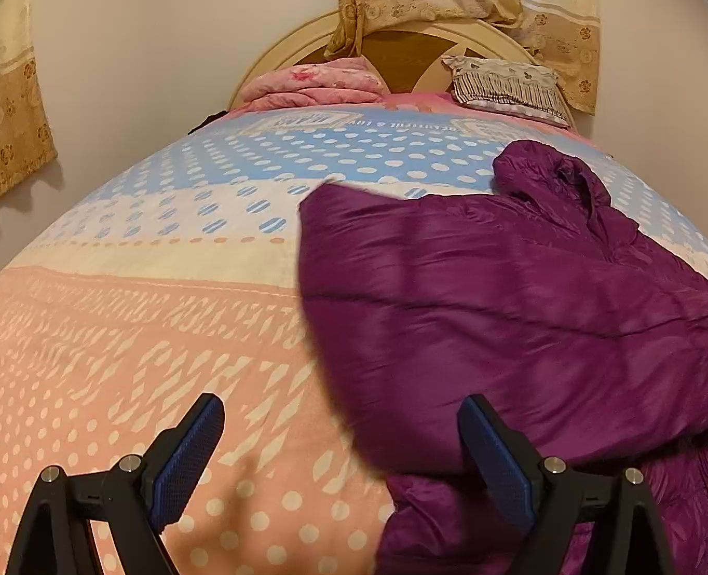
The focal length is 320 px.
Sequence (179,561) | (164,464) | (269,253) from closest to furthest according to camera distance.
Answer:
(164,464), (179,561), (269,253)

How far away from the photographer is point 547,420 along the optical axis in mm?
108

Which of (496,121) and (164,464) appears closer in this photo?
(164,464)

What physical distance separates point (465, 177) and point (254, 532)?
469 millimetres

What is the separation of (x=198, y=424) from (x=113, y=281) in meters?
0.279

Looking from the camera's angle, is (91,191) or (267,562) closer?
(267,562)

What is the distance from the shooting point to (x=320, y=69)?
1.035m

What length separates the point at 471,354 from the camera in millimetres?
126

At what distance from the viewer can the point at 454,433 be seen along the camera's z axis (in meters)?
0.107

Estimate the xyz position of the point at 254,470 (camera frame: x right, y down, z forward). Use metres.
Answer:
(-0.048, 0.088, 0.131)

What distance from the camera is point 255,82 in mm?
1050

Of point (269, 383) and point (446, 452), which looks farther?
point (269, 383)

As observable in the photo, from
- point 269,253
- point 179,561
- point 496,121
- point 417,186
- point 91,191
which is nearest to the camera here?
point 179,561

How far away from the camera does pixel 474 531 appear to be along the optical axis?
9.1cm

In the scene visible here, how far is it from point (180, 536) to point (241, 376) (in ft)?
0.334

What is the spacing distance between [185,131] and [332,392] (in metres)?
2.110

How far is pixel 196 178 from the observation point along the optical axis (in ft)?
1.572

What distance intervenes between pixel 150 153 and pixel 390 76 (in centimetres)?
142.6

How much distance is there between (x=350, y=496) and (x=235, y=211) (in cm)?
33.0

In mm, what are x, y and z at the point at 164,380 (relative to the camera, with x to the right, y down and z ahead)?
(-120, 58, 172)

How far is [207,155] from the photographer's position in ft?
1.968

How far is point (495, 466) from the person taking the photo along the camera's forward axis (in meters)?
0.076

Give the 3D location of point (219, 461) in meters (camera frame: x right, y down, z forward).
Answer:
(-0.067, 0.086, 0.134)
